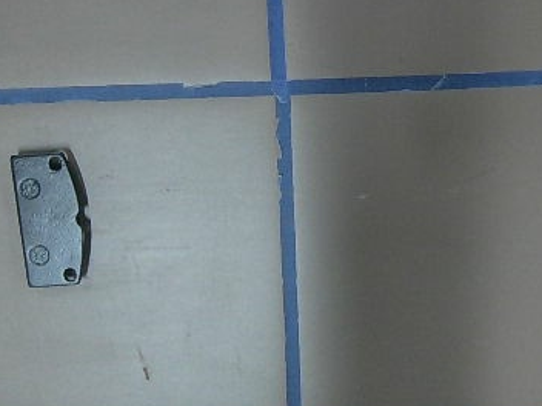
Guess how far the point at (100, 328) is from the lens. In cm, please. 50.4 centimeters from the camera.
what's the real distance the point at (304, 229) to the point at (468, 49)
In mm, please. Roughly 161 millimeters.
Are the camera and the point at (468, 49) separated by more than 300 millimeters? yes
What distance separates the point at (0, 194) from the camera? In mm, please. Estimated at 491 millimeters.
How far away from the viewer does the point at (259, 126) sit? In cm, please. Roughly 47.3 centimeters.
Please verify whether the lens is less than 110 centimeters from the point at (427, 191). yes
